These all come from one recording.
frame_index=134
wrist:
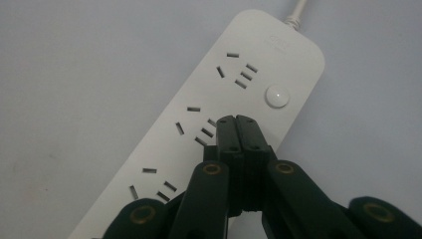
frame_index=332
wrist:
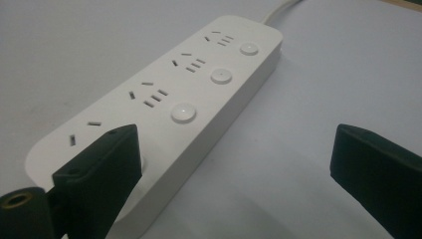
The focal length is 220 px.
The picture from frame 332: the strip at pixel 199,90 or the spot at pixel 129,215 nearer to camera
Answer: spot at pixel 129,215
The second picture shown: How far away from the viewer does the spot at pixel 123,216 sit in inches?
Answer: 3.4
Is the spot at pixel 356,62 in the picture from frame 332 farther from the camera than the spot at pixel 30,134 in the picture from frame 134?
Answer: yes
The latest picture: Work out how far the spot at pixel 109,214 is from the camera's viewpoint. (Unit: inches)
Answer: 2.6
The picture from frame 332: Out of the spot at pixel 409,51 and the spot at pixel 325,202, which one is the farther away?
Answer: spot at pixel 409,51
